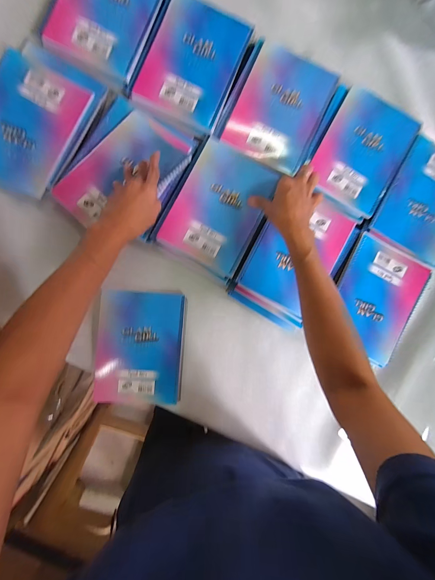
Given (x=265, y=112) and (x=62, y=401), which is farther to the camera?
(x=62, y=401)

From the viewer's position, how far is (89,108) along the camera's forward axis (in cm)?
43.5

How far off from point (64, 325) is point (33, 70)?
1.488ft

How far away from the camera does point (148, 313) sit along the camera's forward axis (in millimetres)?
457

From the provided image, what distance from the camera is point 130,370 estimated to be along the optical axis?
455mm

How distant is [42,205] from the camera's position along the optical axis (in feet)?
1.44

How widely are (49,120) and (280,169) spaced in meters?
0.40

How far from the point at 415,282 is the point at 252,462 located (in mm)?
434

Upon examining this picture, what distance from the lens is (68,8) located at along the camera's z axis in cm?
42.0

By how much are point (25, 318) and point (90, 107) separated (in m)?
0.39

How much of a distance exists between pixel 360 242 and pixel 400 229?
83 mm

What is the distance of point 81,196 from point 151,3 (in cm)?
34.8

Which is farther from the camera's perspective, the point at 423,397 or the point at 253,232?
the point at 423,397

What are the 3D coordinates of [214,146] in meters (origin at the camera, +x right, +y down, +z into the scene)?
(-0.006, -0.253, 0.448)

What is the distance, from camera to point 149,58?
0.43 meters

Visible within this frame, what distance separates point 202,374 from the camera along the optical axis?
475 mm

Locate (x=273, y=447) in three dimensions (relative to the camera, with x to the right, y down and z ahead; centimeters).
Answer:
(10.4, 29.7, 48.0)

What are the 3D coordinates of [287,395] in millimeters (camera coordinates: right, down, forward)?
(134, 202, 490)

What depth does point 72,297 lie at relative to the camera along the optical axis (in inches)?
11.37

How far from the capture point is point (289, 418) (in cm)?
48.9

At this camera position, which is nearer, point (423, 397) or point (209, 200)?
point (209, 200)
